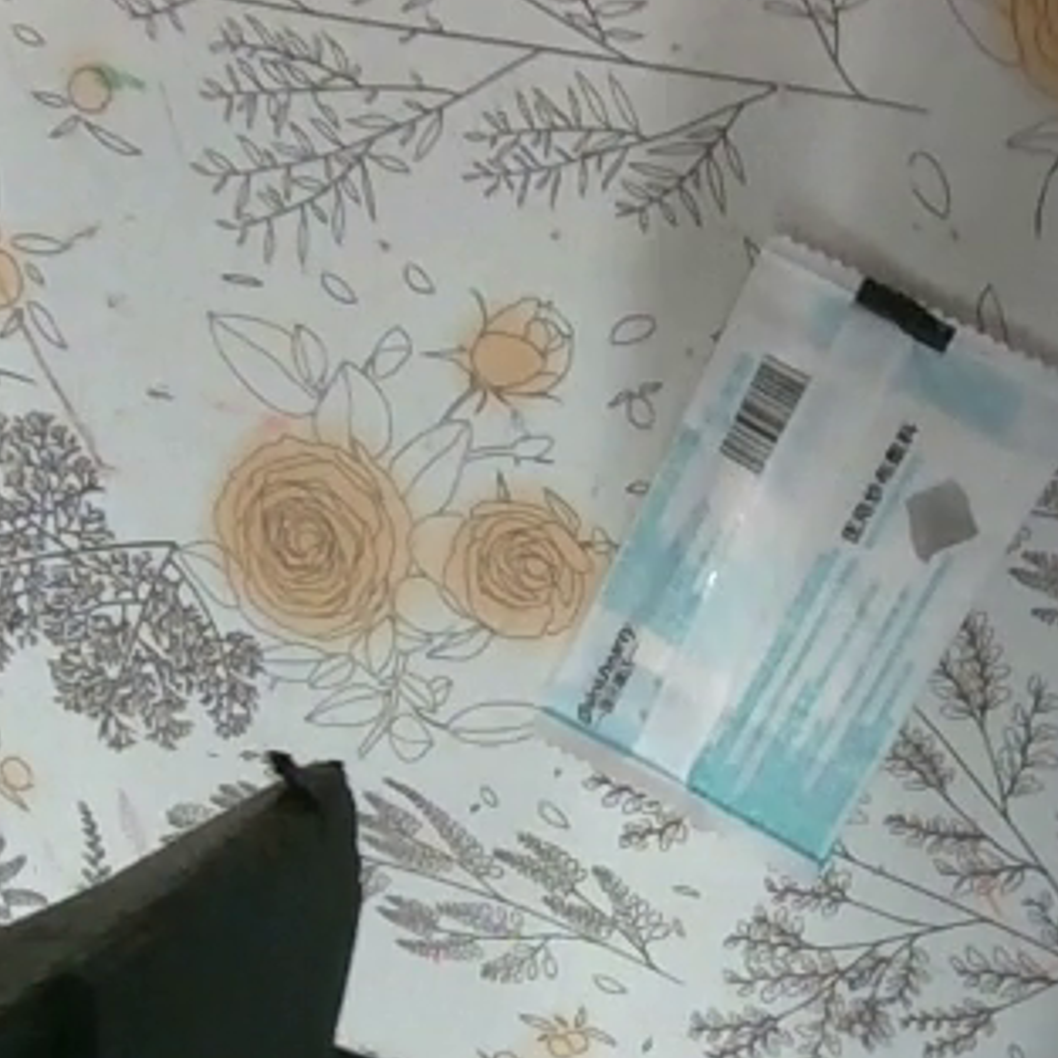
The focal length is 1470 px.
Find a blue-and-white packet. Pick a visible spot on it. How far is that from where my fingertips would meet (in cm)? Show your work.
Where the fingertips would meet: pixel (715, 792), depth ≈ 14.9 cm
Blue-and-white packet: pixel (873, 441), depth ≈ 24.5 cm
Ahead = object depth − fingertip depth = 24.5 − 14.9 = 9.6 cm
Right of the fingertips ≈ 2.6 cm
Down from the fingertips ≈ -4.7 cm
Distance = √(ahead² + right² + down²) = √(9.6² + 2.6² + (-4.7)²) = 11.0 cm
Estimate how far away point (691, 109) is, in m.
0.24
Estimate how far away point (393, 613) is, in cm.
27.6
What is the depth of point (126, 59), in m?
0.26
